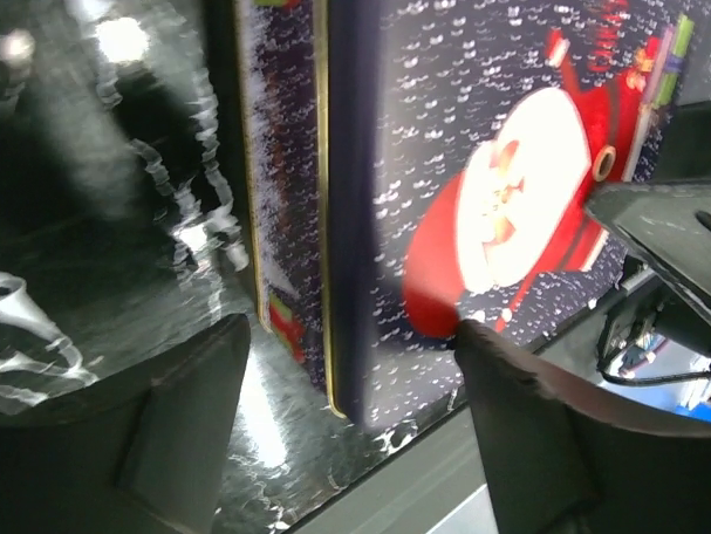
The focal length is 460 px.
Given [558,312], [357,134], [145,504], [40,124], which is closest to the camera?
[145,504]

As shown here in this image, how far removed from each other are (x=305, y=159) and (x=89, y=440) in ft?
0.256

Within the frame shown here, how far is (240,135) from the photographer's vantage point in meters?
0.152

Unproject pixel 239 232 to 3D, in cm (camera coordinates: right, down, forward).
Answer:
(-4.2, -1.3, 16.7)

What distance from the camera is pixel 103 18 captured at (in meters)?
0.118

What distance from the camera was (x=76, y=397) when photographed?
0.256 ft

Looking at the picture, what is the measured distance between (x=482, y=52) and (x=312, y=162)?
0.048 metres

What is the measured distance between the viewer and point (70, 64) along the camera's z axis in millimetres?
119

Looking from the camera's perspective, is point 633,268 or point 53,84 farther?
point 633,268

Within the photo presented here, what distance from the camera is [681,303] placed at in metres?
0.426

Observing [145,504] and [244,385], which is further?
[244,385]

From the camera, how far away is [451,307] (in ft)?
0.467

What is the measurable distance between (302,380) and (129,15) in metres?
0.159

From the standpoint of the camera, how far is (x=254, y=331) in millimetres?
190

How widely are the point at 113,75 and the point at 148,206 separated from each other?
0.039 meters

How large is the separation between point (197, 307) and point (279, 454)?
0.104m

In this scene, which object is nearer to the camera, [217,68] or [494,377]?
[494,377]

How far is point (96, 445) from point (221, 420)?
2.36 inches

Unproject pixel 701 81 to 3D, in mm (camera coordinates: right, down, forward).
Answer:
(253, -136, 329)

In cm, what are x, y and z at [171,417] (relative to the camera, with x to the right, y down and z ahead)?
(-3.6, 2.9, 8.8)

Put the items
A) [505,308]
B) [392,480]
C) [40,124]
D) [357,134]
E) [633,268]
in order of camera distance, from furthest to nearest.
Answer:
1. [633,268]
2. [392,480]
3. [505,308]
4. [40,124]
5. [357,134]

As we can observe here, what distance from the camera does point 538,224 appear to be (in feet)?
0.511

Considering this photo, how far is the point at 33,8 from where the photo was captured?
4.34 inches
